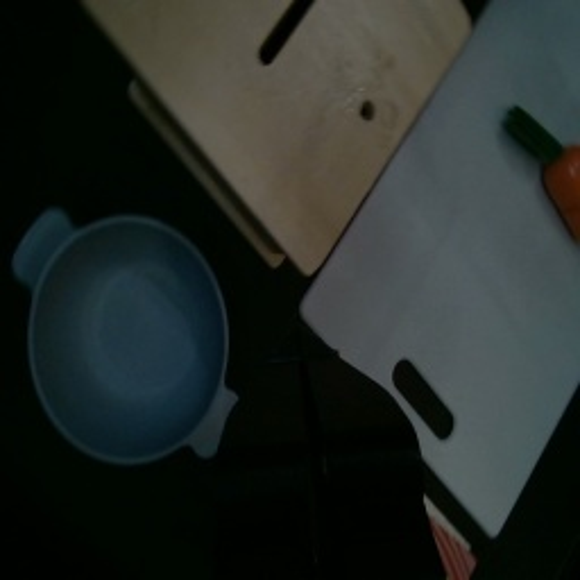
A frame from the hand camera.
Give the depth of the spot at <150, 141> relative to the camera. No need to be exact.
Roughly 26 centimeters from the viewpoint.
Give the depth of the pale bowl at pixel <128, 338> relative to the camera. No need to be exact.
Roughly 26 centimeters from the viewpoint.
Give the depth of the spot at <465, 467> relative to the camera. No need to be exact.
Roughly 33 centimeters from the viewpoint.
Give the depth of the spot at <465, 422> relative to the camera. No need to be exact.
Roughly 33 centimeters from the viewpoint.
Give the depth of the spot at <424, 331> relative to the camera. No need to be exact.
Roughly 31 centimeters from the viewpoint.
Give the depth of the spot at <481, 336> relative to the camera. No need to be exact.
Roughly 32 centimeters from the viewpoint.
